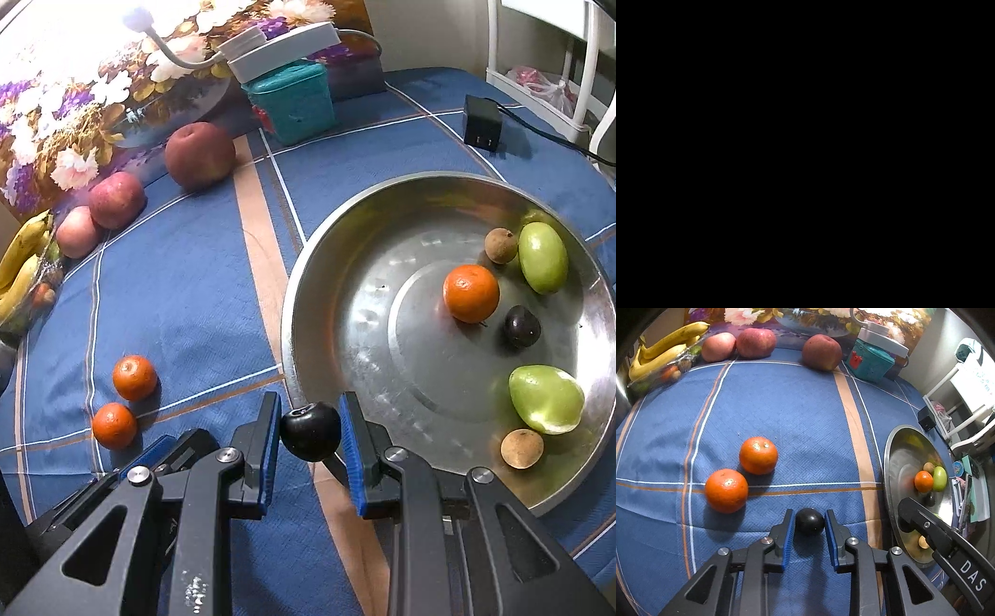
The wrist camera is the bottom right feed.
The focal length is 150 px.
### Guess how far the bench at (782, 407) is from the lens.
Looks like 174 millimeters.

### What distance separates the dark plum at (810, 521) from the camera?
Estimated at 119 millimeters.

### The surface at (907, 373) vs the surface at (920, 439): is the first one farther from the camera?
Yes

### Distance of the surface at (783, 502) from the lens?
Its depth is about 140 millimeters.

